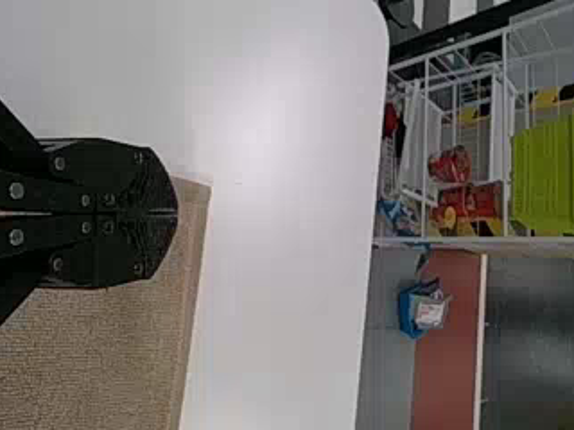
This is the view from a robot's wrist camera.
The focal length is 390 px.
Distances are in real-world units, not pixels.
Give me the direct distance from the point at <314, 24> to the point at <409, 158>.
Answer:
61.8 in
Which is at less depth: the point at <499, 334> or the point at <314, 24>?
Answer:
the point at <314, 24>
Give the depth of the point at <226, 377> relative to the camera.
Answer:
12.0 in
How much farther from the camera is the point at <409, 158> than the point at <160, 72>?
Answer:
61.2 in
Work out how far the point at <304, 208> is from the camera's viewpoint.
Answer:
14.3 in
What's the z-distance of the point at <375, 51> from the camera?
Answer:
17.2 in
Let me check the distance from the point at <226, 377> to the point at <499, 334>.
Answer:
126.4 in
